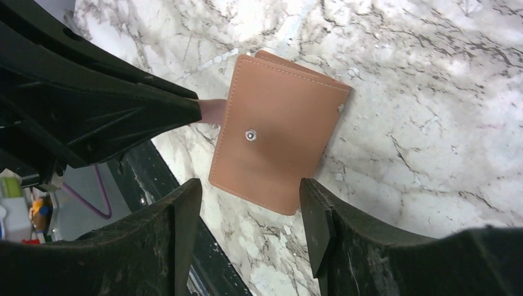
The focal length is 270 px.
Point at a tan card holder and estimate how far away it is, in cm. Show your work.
Position in the image: (285, 101)
Opposite edges: (225, 113), (322, 152)
Size in pixels = sqrt((322 - 225)^2 + (152 - 113)^2) = 105 px
Physical size: about 7.5 cm
Depth = focal length * physical size / size in pixels = 270 * 7.5 / 105 = 19.3 cm
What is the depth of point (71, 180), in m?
0.607
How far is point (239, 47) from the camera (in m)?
0.249
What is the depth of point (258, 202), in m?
0.210
